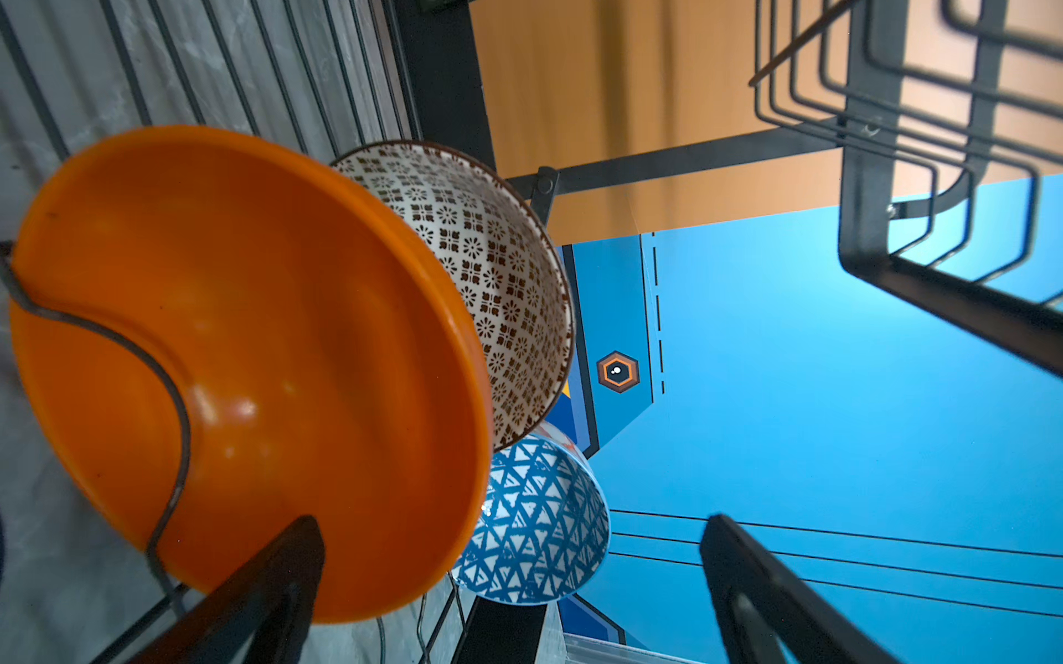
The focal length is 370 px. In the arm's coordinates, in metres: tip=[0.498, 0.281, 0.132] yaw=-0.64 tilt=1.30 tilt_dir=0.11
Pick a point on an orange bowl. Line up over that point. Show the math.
Orange bowl: pixel (194, 236)
Spot straight below the gripper: (412, 523)
Error right in the picture ≈ -0.049 m
Error up in the picture ≈ 0.064 m
Picture right, in the arm's axes = (cos(yaw), sin(yaw)) = (cos(-0.64), sin(-0.64)) = (0.802, -0.597)
Picture up, in the arm's axes = (-sin(yaw), cos(yaw)) = (0.597, 0.802)
Move = error right * picture right + error up * picture up = -0.049 * (0.802, -0.597) + 0.064 * (0.597, 0.802) = (-0.001, 0.081) m
Goal = tip + move = (0.498, 0.281) + (-0.001, 0.081) = (0.497, 0.362) m
Length of the move = sqrt((-0.001)^2 + 0.081^2) = 0.081 m
Already lined up (within 0.02 m)? 0.081 >= 0.02, so no
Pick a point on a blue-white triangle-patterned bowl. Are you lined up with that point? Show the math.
Blue-white triangle-patterned bowl: pixel (537, 549)
Spot straight below the gripper: (412, 523)
Error right in the picture ≈ 0.162 m
Error up in the picture ≈ -0.052 m
Picture right, in the arm's axes = (cos(yaw), sin(yaw)) = (cos(-0.64), sin(-0.64)) = (0.802, -0.597)
Picture up, in the arm's axes = (-sin(yaw), cos(yaw)) = (0.597, 0.802)
Move = error right * picture right + error up * picture up = 0.162 * (0.802, -0.597) + (-0.052) * (0.597, 0.802) = (0.099, -0.138) m
Goal = tip + move = (0.498, 0.281) + (0.099, -0.138) = (0.597, 0.143) m
Length of the move = sqrt(0.099^2 + (-0.138)^2) = 0.170 m
Lined up (within 0.02 m)? 0.170 >= 0.02, so no
